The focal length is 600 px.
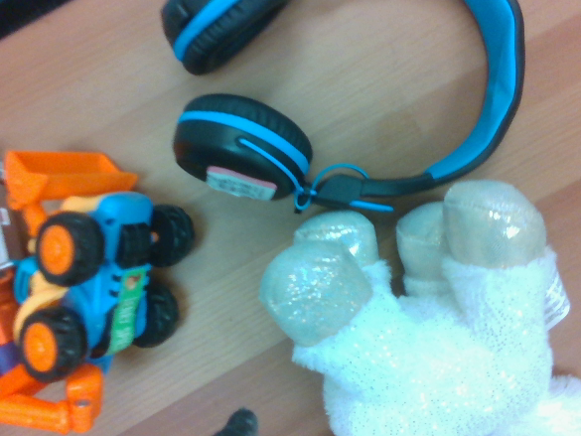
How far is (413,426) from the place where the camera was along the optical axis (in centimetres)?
23.5

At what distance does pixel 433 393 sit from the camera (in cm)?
23.3

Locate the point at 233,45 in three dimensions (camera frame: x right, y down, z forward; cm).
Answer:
(-2.8, -8.7, 30.1)

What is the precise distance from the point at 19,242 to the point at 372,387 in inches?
7.20

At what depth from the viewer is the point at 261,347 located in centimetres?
31.2

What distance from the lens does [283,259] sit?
0.752 feet

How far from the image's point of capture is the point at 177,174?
0.313 m

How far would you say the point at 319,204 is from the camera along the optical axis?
28.2cm

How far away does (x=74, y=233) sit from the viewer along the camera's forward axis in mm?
238

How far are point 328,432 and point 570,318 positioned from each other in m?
0.134

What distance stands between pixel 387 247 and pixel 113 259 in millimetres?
136

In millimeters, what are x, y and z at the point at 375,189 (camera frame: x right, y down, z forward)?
(39, -13, 277)

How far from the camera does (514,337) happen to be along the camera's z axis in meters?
0.235

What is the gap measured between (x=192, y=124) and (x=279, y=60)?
3.10 inches

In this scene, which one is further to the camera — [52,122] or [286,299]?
[52,122]

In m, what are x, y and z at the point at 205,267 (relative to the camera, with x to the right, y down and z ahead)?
(-0.044, 0.026, 0.313)

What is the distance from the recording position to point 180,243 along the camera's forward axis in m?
0.282

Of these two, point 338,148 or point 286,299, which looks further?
point 338,148

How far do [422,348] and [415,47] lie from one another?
0.158m

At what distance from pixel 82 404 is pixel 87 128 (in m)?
0.141
